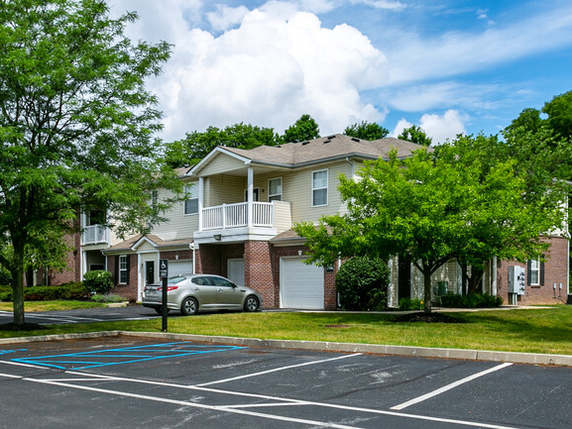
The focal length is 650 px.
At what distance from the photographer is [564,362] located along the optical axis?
35.7ft

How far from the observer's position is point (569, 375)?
9.75 m

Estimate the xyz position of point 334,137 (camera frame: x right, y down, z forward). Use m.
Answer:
(2.27, -3.62, 30.38)

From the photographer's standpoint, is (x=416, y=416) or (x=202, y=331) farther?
(x=202, y=331)

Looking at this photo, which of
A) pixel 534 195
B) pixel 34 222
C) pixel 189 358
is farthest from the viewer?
pixel 534 195

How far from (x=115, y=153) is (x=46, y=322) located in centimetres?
715

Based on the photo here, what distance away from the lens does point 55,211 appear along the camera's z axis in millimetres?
17261

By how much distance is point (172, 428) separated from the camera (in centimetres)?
678

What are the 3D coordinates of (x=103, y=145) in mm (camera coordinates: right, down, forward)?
(-4897, -1863, 17366)

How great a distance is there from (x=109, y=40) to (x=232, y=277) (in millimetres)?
14609

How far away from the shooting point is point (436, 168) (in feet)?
60.6

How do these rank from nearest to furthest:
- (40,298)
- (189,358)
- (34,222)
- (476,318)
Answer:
(189,358), (34,222), (476,318), (40,298)

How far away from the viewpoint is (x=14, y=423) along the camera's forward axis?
703 cm

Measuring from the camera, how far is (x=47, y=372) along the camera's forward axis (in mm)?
10717

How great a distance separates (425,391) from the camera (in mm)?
8688

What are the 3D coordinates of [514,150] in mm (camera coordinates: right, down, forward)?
(10005, -2815, 28414)

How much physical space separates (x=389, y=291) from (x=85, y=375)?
1703 cm

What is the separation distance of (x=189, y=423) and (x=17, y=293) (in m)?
12.5

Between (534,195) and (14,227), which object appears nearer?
(14,227)

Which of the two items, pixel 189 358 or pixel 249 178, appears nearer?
pixel 189 358

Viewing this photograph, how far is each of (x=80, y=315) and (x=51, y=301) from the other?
8443 millimetres

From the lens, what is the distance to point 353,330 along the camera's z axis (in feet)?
53.9

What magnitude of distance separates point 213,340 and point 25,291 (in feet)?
74.1
